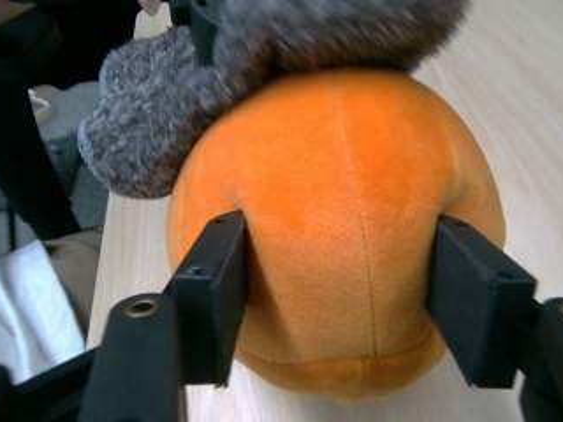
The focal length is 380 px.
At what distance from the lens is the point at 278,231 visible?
3.29 inches

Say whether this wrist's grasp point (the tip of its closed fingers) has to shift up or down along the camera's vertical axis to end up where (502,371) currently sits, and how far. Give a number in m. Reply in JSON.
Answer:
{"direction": "down", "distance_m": 0.024}

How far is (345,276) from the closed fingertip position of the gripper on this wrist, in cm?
3.1

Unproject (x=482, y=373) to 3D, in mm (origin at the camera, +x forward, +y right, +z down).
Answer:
(71, 39, 31)

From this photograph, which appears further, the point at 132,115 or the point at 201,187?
the point at 132,115

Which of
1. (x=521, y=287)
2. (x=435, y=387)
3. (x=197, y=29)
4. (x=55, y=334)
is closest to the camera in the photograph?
(x=521, y=287)

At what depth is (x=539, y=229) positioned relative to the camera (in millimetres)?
203

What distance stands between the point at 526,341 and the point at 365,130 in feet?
0.171

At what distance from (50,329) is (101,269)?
10.1 cm

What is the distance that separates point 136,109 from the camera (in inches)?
5.68

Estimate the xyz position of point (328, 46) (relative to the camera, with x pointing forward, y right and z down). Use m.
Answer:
(0.093, 0.011, -0.040)

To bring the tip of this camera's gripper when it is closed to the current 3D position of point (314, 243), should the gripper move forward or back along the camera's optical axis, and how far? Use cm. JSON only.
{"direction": "back", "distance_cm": 3.0}

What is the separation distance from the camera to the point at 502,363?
0.070m

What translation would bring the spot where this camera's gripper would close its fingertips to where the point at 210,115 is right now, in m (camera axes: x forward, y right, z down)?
(0.016, -0.037, -0.038)

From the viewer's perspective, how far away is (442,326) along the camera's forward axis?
0.083 meters

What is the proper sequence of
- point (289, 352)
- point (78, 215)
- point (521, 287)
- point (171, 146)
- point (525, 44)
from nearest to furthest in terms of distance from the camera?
1. point (521, 287)
2. point (289, 352)
3. point (171, 146)
4. point (525, 44)
5. point (78, 215)

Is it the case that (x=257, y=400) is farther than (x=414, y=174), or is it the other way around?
(x=257, y=400)

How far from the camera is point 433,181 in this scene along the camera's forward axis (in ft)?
0.280

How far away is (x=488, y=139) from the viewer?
0.250 meters

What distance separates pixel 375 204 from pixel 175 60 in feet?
0.316

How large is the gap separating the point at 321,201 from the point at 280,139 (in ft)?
0.080

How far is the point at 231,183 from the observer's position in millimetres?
92

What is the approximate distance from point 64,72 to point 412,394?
155.3cm

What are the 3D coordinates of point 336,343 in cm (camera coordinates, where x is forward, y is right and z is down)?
(8.6, 1.3, 3.0)

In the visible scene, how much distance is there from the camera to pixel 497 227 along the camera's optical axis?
0.340 feet

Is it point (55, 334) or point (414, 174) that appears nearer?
point (414, 174)

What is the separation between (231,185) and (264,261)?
0.020 metres
